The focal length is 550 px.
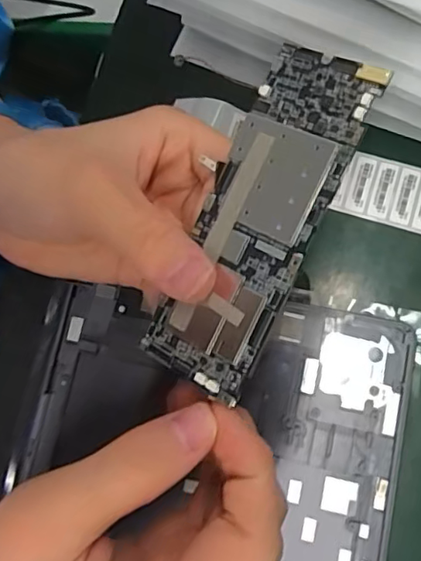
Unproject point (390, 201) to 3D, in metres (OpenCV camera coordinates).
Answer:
(0.095, -0.042, 0.281)

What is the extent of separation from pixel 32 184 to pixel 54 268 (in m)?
0.05

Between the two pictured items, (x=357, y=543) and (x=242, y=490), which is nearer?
(x=242, y=490)

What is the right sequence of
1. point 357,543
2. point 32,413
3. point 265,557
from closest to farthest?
point 265,557 < point 357,543 < point 32,413

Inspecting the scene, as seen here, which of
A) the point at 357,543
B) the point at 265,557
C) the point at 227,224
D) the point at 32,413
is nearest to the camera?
the point at 265,557

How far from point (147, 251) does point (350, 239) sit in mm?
128

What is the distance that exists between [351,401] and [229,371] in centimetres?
9.1

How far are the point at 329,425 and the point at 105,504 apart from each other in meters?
0.11

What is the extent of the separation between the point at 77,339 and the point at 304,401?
0.11m

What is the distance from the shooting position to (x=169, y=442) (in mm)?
186

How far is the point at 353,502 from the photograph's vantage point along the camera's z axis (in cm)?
25.1

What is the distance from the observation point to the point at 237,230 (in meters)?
0.19

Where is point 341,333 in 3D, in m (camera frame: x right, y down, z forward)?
(0.062, 0.024, 0.257)

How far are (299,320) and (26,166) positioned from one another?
0.14m

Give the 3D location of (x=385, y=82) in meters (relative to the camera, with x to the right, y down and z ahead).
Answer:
(0.058, -0.066, 0.174)

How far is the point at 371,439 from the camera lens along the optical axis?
0.25 metres

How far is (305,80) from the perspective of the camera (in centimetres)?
18.9

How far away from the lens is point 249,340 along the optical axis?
185mm

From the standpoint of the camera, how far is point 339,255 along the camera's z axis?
0.910ft

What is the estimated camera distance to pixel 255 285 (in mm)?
187

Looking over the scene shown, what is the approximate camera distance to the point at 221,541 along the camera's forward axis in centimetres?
17.1

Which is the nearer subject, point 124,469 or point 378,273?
point 124,469

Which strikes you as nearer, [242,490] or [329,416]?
[242,490]
